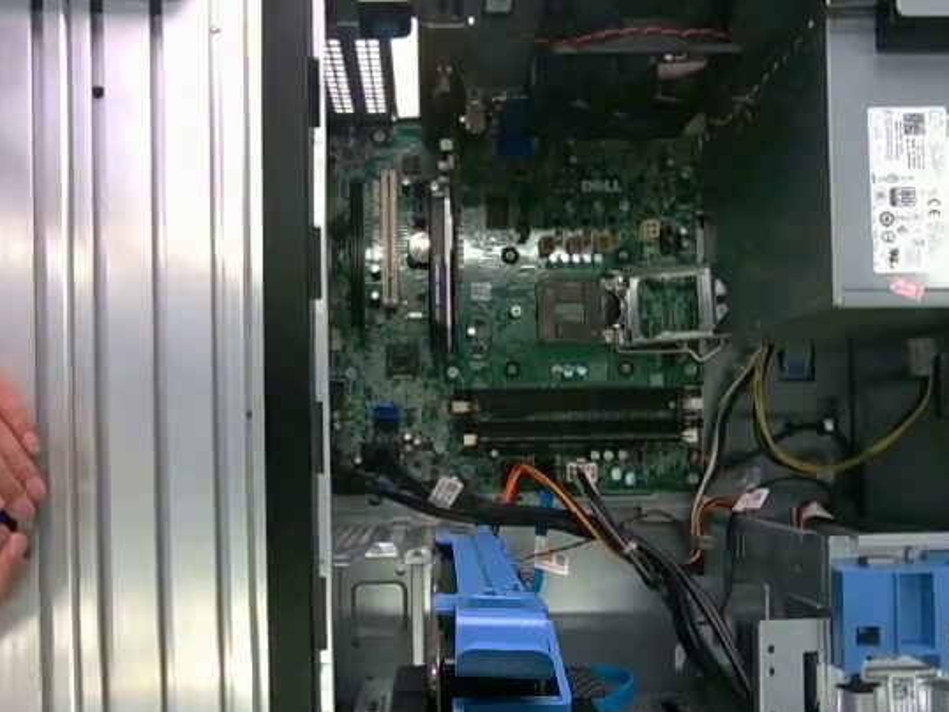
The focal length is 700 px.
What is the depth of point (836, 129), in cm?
32.4
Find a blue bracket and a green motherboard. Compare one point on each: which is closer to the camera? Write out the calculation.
Blue bracket: pixel (937, 608), depth ≈ 30.6 cm
Green motherboard: pixel (565, 312), depth ≈ 46.0 cm
Depths: 30.6 < 46.0
Closer to the camera: blue bracket
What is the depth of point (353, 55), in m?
0.377
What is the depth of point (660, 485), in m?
0.462
